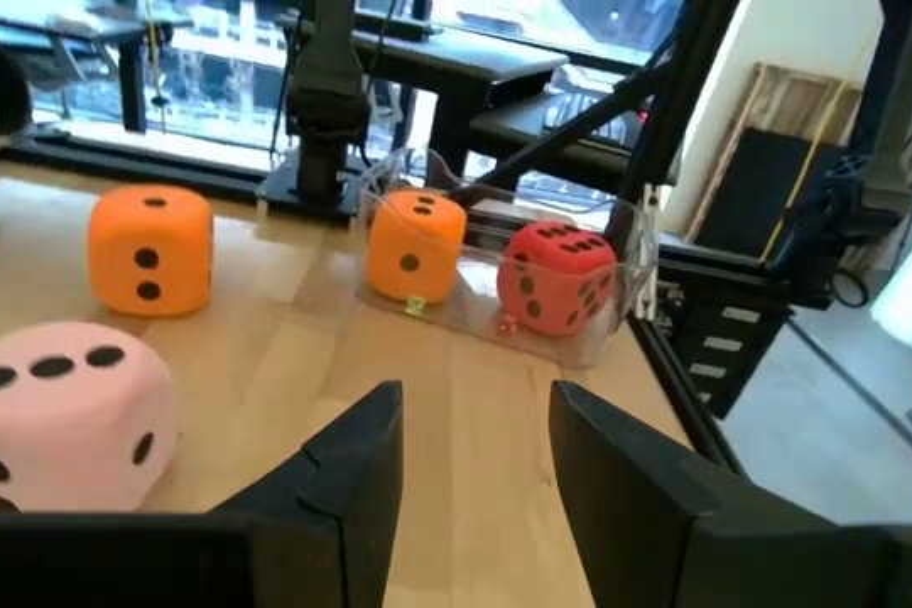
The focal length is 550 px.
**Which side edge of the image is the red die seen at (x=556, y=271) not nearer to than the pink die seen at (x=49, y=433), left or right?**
Left

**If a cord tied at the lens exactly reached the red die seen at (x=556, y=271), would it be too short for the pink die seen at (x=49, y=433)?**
No

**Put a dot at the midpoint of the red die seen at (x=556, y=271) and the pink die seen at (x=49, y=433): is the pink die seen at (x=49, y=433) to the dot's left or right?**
Left

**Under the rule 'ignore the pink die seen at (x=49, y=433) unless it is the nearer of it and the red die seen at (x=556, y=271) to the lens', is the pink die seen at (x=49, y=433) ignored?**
No

